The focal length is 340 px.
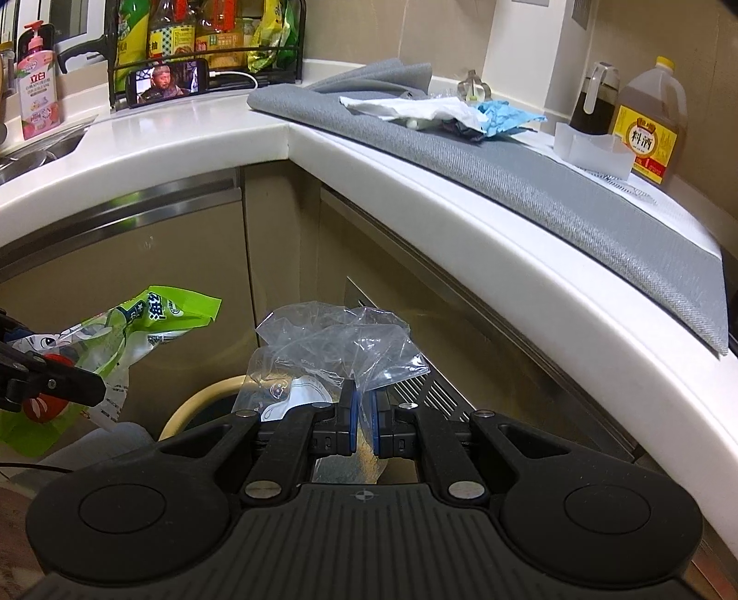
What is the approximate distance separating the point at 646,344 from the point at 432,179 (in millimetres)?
166

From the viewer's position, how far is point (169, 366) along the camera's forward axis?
0.411 metres

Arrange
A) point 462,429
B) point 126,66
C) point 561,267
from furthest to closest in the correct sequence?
1. point 126,66
2. point 561,267
3. point 462,429

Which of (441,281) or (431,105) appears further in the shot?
(431,105)

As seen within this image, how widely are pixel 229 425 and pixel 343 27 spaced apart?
2.255 feet

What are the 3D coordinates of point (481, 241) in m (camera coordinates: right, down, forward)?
(0.061, -0.037, 0.177)

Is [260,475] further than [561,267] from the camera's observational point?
No

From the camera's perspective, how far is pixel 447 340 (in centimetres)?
25.9

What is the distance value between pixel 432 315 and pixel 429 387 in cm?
7.3

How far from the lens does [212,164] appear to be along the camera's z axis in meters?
0.285

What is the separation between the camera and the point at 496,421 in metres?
0.085

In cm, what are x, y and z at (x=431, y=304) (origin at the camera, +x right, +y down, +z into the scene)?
(4.8, -0.4, 26.0)

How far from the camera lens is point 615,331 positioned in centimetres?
12.8

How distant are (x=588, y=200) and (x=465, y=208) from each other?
0.404 ft

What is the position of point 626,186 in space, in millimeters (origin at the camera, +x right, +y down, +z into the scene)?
(312, -149, 314)

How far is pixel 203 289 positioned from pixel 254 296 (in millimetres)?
74

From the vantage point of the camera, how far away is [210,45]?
472 millimetres

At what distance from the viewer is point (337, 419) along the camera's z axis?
9.7 centimetres

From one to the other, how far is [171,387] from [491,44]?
31.86 inches

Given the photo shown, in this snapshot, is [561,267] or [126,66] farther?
[126,66]

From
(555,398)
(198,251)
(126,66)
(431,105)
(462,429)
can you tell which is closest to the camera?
(462,429)

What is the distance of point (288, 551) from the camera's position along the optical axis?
4.2cm

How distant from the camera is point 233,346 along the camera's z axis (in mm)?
467
